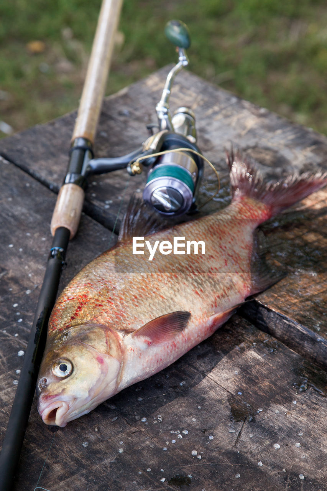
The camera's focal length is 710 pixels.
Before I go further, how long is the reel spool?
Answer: approximately 5.1 cm
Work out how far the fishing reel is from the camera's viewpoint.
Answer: approximately 46.5 cm
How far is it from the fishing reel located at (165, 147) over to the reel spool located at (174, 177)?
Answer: approximately 3.2 cm
